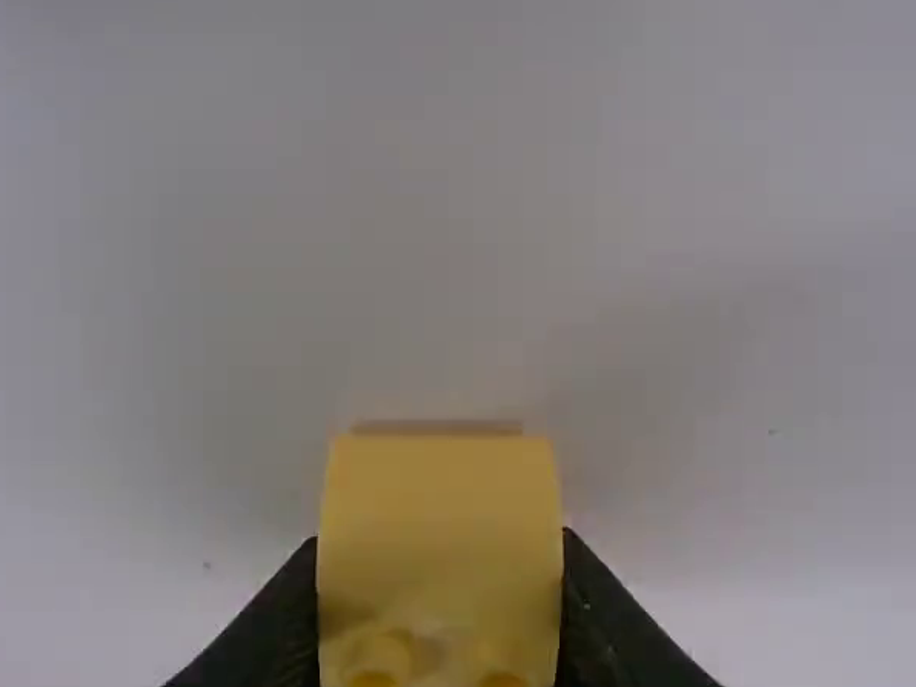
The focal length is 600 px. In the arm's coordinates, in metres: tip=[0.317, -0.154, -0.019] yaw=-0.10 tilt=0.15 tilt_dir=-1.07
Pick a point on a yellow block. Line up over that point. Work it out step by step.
Yellow block: at (440, 511)
Going straight down, the gripper lands at: (440, 564)
Error right in the picture ≈ -0.001 m
Error up in the picture ≈ 0.020 m
Picture right, in the arm's axes = (cos(yaw), sin(yaw)) = (cos(-0.10), sin(-0.10)) = (0.995, -0.100)
Picture up, in the arm's axes = (-sin(yaw), cos(yaw)) = (0.100, 0.995)
Move = error right × picture right + error up × picture up = -0.001 × (0.995, -0.100) + 0.020 × (0.100, 0.995) = (0.001, 0.020) m
Target = tip + move = (0.317, -0.154) + (0.001, 0.020) = (0.318, -0.134) m
Distance to move = √(0.001² + 0.020²) = 0.02002 m
Lined up already (within 0.02 m)? 0.02002 ≥ 0.02, so no
